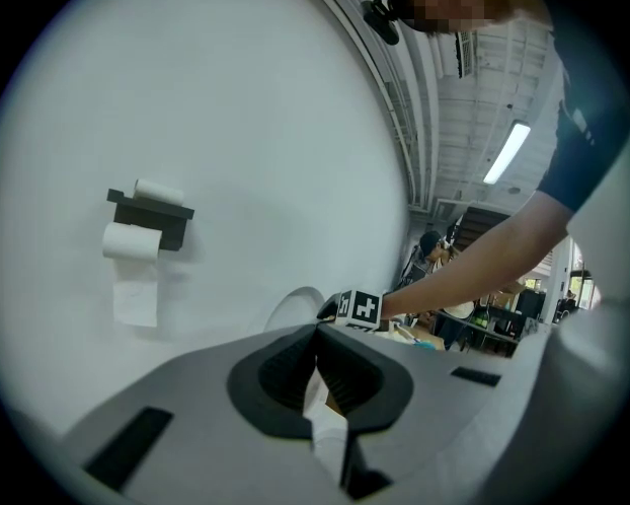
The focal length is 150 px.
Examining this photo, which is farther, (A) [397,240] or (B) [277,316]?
(A) [397,240]

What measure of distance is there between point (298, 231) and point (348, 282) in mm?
734

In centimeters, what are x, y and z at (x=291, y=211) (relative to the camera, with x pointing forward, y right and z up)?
(55.0, -8.8, 15.3)

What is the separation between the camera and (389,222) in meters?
1.805

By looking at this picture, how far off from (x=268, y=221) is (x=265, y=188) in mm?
108

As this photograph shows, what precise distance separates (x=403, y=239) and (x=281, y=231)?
11.657ft

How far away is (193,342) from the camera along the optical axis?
0.348 meters

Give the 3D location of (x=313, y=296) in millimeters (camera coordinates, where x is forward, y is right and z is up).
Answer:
(496, -5, -147)

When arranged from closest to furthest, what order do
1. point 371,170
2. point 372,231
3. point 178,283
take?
point 178,283 → point 371,170 → point 372,231

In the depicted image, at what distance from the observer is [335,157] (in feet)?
2.260

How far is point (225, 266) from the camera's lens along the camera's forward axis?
1.313 ft

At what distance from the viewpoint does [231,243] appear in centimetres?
40.2

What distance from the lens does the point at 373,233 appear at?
138.9 centimetres

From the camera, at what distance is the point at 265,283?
533 millimetres

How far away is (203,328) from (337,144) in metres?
0.950

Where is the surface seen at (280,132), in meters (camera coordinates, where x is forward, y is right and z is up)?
(0.419, -0.114, 0.398)

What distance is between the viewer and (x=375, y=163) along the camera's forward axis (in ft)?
3.634

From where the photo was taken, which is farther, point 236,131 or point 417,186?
point 417,186

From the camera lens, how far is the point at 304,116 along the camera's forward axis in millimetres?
470

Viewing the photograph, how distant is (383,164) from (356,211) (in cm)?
72.7

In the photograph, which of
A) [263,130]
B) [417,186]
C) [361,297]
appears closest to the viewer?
[361,297]

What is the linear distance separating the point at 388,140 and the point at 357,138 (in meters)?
0.834

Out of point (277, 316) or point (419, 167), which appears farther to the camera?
point (419, 167)
